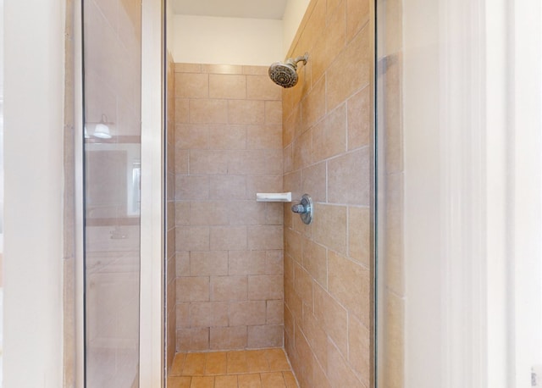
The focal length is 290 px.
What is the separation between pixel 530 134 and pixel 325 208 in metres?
0.86

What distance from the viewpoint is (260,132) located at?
2.18 meters

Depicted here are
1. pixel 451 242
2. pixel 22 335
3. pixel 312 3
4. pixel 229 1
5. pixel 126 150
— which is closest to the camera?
pixel 22 335

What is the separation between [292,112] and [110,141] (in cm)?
143

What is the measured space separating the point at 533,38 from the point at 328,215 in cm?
87

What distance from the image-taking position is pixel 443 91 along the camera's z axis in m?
0.50

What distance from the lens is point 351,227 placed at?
0.98 m

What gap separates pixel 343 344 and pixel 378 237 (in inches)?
21.1

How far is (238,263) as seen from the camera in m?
2.16

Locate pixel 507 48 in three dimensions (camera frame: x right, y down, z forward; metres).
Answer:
(0.35, -0.21, 0.42)

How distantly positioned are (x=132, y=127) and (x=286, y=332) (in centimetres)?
180

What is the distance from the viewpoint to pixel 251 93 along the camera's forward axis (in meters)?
2.17

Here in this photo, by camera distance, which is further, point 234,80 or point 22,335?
point 234,80

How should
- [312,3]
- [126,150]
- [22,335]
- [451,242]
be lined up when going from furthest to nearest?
[312,3]
[126,150]
[451,242]
[22,335]

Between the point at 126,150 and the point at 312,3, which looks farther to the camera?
the point at 312,3

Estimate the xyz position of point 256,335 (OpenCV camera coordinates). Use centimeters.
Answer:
(-11, 106, 215)

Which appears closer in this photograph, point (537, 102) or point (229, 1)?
point (537, 102)

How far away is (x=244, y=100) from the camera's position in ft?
7.09

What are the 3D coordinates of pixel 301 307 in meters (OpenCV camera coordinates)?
(0.18, 0.66, 1.67)

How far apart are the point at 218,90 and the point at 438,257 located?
6.49ft

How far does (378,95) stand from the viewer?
72 cm

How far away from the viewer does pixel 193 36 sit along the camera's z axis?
6.99ft

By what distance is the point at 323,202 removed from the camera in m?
1.27
